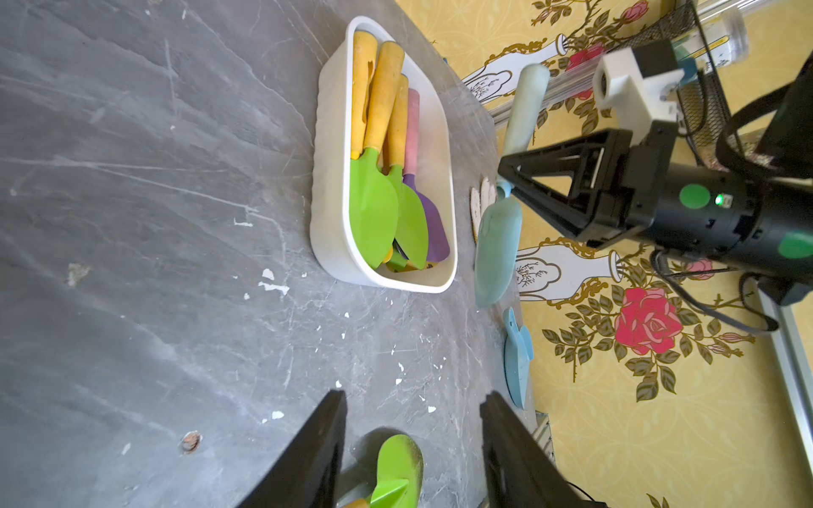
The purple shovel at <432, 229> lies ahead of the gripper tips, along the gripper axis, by 23.2 centimetres.
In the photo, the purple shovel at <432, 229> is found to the right of the gripper.
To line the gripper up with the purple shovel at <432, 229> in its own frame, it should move 2.9 centimetres to the right and 4.1 centimetres down.
